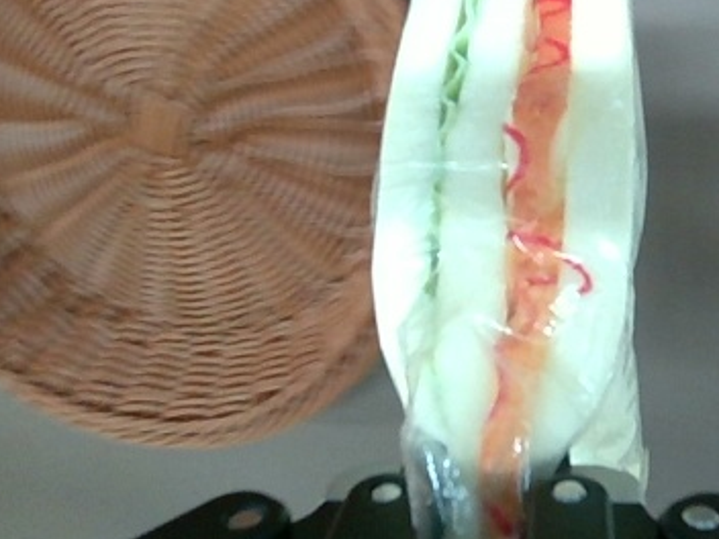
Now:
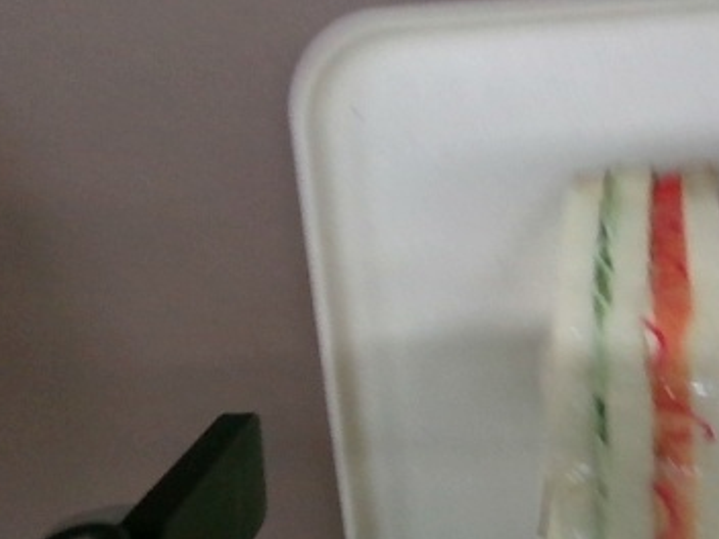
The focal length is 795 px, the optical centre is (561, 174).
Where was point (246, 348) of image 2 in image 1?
out of view
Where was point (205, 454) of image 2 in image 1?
on the gripper
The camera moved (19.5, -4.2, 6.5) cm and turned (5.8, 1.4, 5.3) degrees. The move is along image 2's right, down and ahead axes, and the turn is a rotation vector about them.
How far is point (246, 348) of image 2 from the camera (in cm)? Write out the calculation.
Same point in image 1: out of view, so can't triangulate
Estimated depth: about 29.0 cm
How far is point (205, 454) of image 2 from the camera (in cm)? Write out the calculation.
Same point in image 1: it moves with the camera, so can't triangulate
Estimated depth: about 12.9 cm
